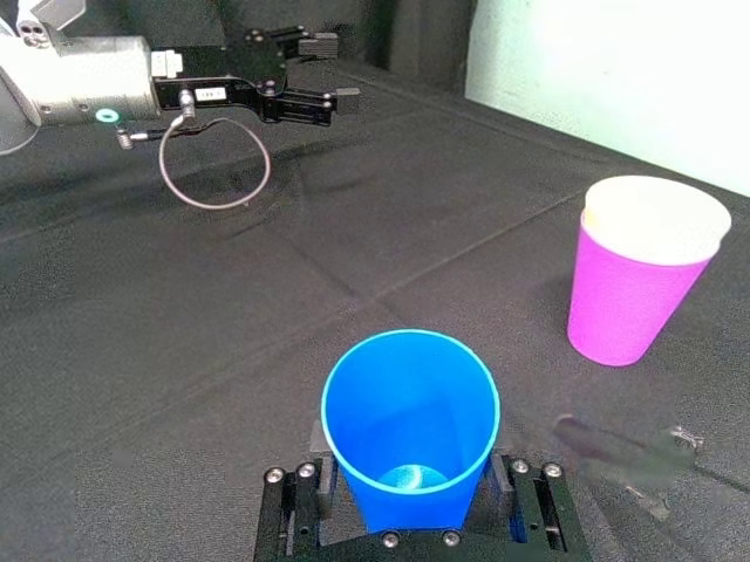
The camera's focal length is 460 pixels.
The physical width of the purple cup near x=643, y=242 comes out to 6 centimetres.
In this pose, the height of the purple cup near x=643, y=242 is 10 centimetres.
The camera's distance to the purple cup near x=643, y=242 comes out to 21 centimetres.
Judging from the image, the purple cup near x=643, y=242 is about 10 centimetres long.
